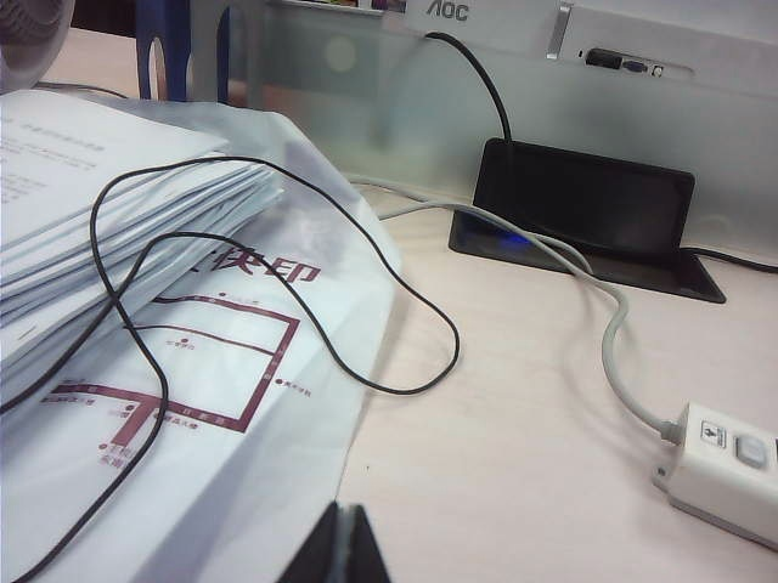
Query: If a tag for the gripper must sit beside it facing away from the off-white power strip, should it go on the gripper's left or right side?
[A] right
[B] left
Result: B
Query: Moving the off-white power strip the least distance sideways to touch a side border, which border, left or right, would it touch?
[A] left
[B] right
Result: B
